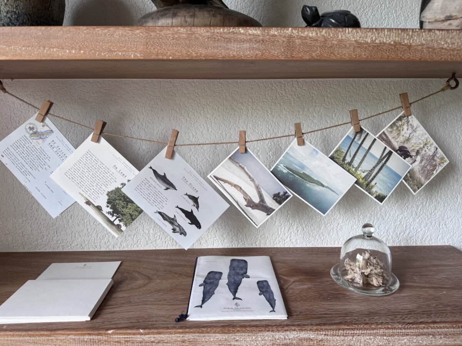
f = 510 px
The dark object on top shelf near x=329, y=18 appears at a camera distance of 96.0 centimeters.
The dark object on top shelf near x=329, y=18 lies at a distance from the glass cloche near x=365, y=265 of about 50.7 centimeters.
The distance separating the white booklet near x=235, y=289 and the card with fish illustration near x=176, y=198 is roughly 23.6 centimeters.
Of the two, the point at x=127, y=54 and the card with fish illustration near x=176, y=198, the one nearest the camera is the point at x=127, y=54.
